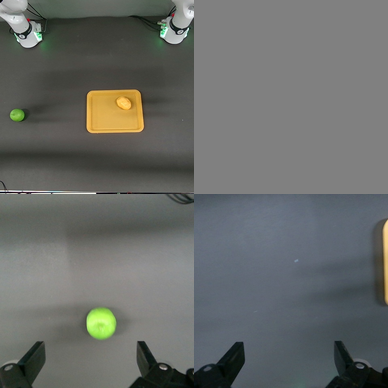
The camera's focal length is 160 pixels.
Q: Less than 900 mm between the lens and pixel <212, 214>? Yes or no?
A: yes
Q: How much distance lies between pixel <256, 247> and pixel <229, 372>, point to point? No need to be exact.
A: Around 393 mm.
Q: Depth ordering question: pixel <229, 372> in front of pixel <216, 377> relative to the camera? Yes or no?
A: no
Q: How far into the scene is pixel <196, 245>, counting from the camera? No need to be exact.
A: It's about 474 mm away.
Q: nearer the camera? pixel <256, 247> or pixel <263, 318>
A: Pixel <256, 247> is in front.
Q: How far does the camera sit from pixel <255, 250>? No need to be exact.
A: Around 465 mm.
